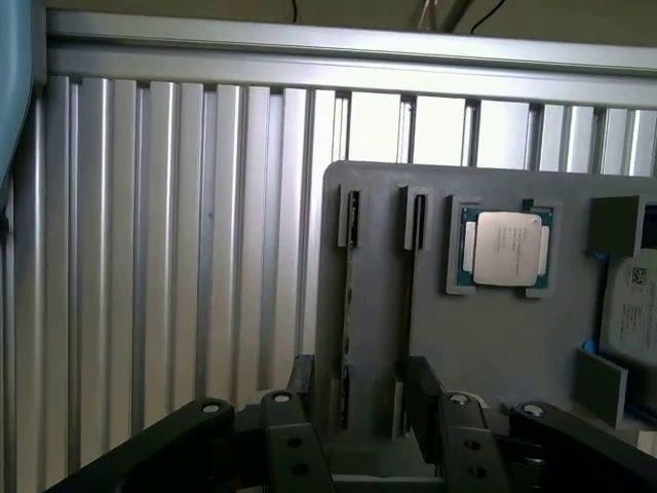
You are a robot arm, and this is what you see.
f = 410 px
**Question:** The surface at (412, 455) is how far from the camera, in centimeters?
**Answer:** Approximately 25.1 centimeters.

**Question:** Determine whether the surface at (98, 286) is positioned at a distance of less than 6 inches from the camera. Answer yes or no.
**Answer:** no

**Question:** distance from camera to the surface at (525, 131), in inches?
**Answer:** 9.7 inches, roughly.

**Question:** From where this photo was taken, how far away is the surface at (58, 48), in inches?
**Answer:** Its depth is about 9.3 inches.

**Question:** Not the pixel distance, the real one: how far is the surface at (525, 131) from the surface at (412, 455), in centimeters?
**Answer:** Around 21.2 centimeters.

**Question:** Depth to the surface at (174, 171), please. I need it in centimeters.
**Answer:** The depth is 24.5 centimeters.

